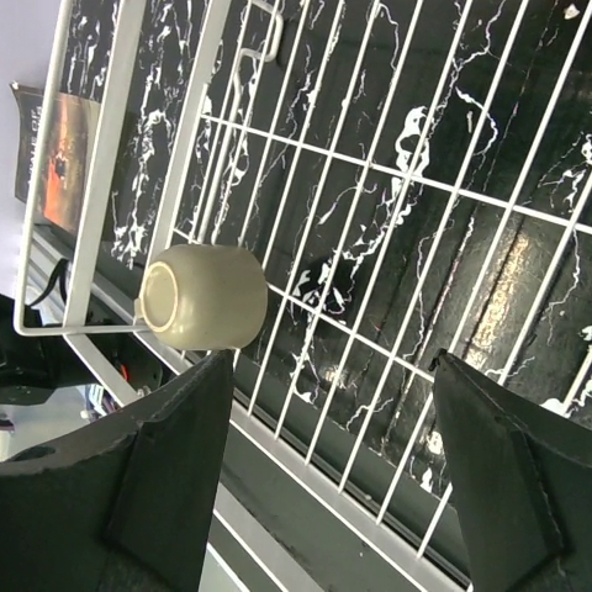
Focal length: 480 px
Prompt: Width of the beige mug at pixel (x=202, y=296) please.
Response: 7.3 cm

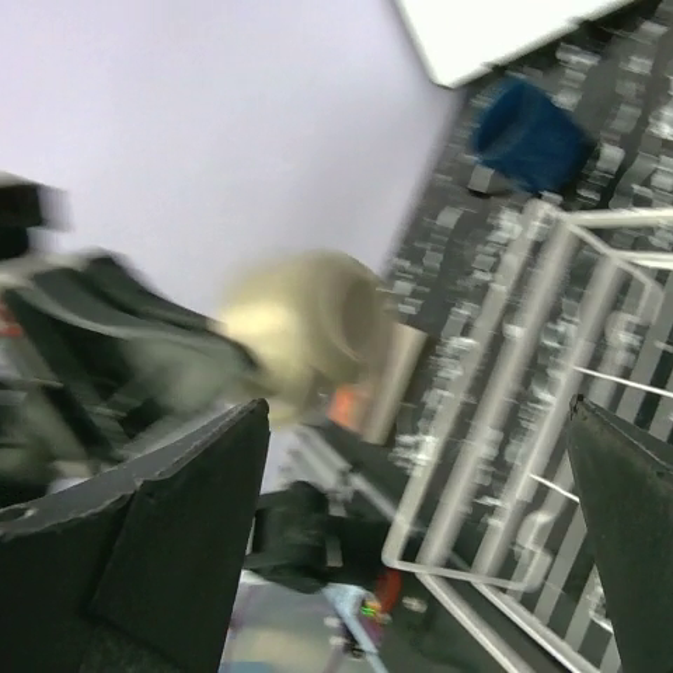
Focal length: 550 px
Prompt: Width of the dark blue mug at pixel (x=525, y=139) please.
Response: 7.9 cm

